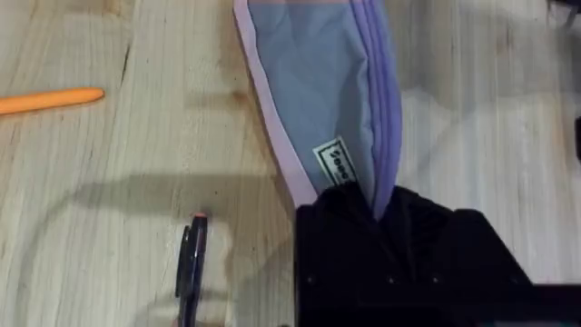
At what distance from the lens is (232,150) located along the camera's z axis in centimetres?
24.8

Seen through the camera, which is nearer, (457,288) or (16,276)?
(457,288)

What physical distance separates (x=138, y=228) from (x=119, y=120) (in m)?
0.077

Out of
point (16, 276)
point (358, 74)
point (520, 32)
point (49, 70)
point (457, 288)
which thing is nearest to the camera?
point (457, 288)

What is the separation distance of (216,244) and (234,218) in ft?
0.073

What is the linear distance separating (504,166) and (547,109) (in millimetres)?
81

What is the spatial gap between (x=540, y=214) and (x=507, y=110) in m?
0.099

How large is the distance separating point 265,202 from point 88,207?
12.0cm

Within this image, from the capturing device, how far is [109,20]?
243mm

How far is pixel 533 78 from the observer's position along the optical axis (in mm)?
320

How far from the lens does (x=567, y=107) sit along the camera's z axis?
324 mm

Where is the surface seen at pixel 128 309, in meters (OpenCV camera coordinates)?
(-0.105, 0.094, 0.217)

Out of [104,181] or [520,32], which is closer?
[104,181]

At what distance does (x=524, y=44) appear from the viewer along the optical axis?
32.5 centimetres

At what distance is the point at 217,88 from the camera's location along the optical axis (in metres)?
0.252

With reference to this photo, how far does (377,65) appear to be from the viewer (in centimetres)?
17.3

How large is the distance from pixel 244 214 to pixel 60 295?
4.99 inches

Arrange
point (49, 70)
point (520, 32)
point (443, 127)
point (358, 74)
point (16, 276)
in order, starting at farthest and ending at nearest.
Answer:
1. point (520, 32)
2. point (443, 127)
3. point (49, 70)
4. point (16, 276)
5. point (358, 74)

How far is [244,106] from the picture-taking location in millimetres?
255

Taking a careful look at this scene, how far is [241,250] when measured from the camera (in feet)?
0.781

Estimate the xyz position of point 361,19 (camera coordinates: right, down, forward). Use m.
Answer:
(0.039, -0.078, 0.176)

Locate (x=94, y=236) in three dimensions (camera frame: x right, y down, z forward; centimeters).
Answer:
(-12.8, 4.6, 22.0)
